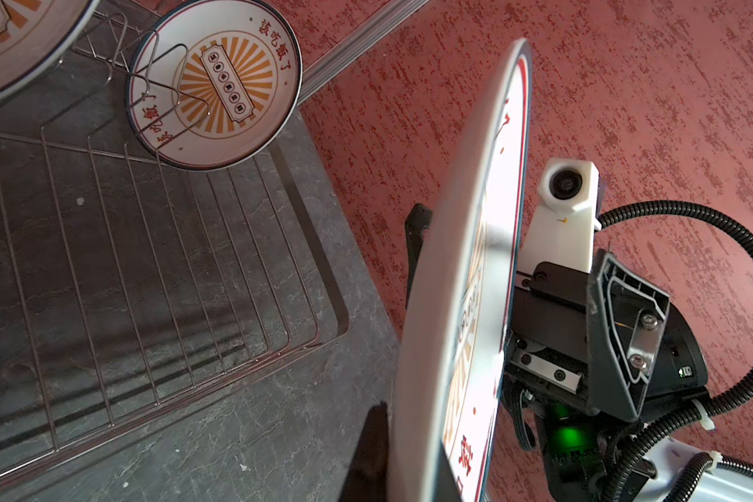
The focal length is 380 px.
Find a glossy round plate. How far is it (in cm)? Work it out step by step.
Pixel: (215, 83)
Edge pixels: (128, 81), (300, 81)
Apparent size = 300 − 128 = 172 px
True size ≈ 17.6 cm
Depth = focal length × true size ÷ apparent size = 380 × 17.6 ÷ 172 = 38.9 cm
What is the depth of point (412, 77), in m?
0.766
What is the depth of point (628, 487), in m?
0.264
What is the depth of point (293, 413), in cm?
39.2
